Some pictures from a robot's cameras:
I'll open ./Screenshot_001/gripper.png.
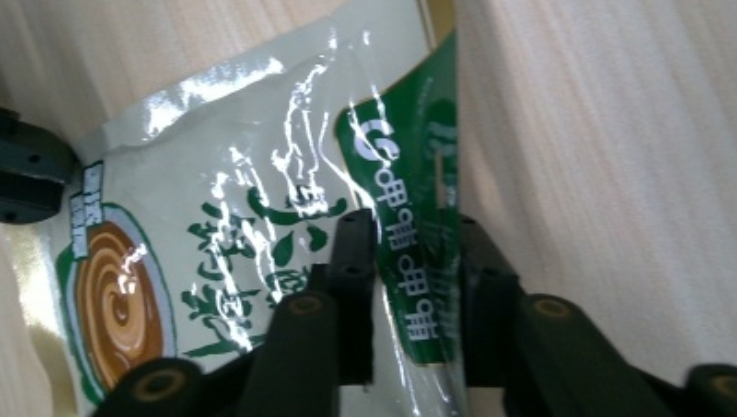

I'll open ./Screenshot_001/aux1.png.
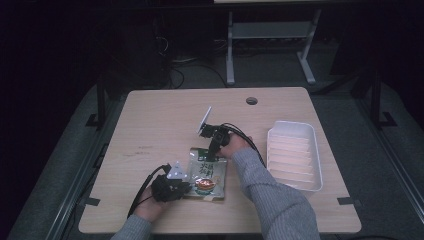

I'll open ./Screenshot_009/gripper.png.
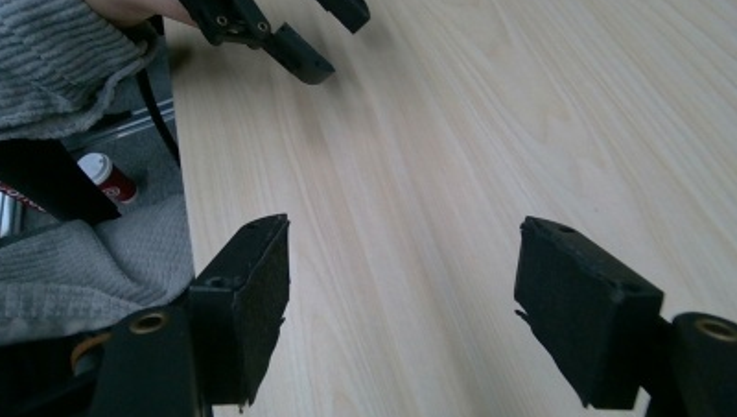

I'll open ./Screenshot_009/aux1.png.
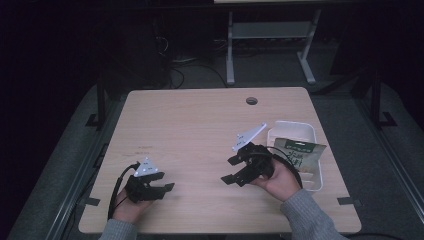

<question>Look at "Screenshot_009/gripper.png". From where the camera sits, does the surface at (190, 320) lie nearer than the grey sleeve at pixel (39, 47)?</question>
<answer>Yes</answer>
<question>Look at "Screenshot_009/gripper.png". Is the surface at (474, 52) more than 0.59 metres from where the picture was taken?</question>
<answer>No</answer>
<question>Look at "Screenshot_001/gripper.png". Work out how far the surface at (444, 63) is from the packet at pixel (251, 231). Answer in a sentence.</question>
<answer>The direct distance between the surface at (444, 63) and the packet at pixel (251, 231) works out to 0.075 metres.</answer>
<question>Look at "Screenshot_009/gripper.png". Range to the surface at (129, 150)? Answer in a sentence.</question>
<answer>The z-distance from the camera to the surface at (129, 150) is 1.134 metres.</answer>
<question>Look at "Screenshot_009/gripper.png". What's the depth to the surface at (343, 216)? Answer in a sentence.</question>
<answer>The depth of the surface at (343, 216) is 0.252 metres.</answer>
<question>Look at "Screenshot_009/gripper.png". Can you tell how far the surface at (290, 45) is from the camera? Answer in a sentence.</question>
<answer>The camera sees the surface at (290, 45) at a depth of 0.234 metres.</answer>
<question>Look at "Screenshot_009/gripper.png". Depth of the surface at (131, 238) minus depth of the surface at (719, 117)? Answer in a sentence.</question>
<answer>The offset in depth of the surface at (131, 238) relative to the surface at (719, 117) is 0.128 metres.</answer>
